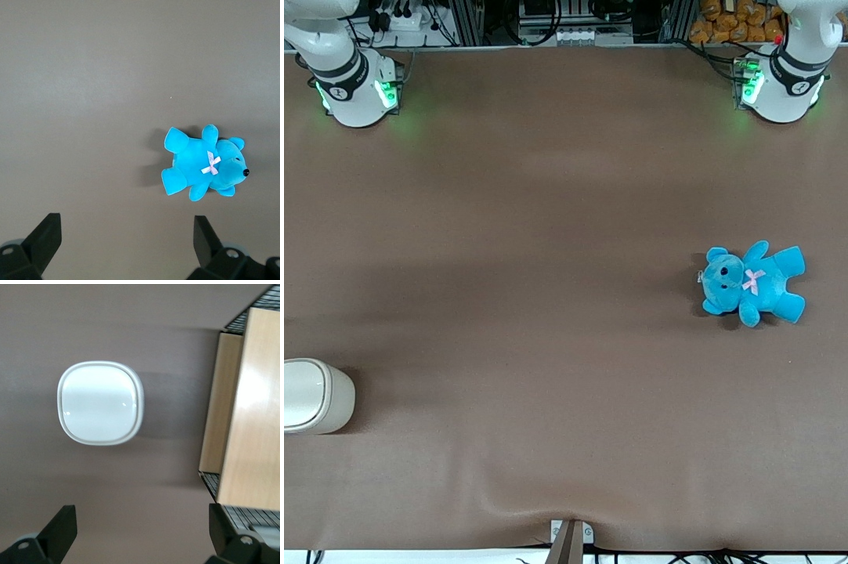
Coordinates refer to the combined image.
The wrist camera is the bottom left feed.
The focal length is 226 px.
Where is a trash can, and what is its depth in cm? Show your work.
Pixel: (101, 402)
Opposite edges: (57, 403), (144, 403)
Span in the image = 144 - 57 = 87 px
Real span: about 13.4 cm
Depth = focal length * real span / span in the image = 226 * 13.4 / 87 = 34.8 cm
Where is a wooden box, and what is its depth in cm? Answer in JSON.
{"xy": [272, 413], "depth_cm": 32.3}
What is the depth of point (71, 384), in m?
0.340
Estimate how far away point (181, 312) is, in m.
0.457
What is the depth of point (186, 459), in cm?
49.9
